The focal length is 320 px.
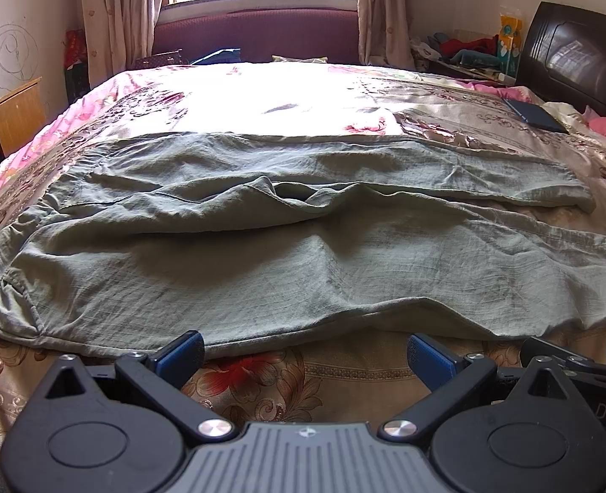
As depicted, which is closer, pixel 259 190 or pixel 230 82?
pixel 259 190

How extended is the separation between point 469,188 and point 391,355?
235 mm

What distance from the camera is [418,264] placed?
24.7cm

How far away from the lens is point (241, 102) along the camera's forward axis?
23.39 inches

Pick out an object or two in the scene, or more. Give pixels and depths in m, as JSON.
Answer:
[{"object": "green pants", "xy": [287, 263], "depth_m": 0.235}, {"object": "bed", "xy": [304, 94], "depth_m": 0.653}]

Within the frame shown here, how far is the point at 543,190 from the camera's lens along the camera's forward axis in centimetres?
33.0

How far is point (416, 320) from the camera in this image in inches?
7.50

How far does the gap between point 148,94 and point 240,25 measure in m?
1.413

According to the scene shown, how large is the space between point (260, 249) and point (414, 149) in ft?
0.837

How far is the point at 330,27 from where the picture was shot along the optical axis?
1701mm

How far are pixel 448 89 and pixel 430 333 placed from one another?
0.896 m

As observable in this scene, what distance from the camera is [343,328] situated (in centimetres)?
17.6

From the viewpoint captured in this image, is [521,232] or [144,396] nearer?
[144,396]

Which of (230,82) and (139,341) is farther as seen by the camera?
(230,82)

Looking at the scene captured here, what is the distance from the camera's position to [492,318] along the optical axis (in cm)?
20.5

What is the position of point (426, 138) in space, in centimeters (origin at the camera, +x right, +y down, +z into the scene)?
(19.5, -17.3, 45.7)

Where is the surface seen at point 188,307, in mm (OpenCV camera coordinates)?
(-82, 43, 214)

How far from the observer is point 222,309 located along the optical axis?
0.212 metres
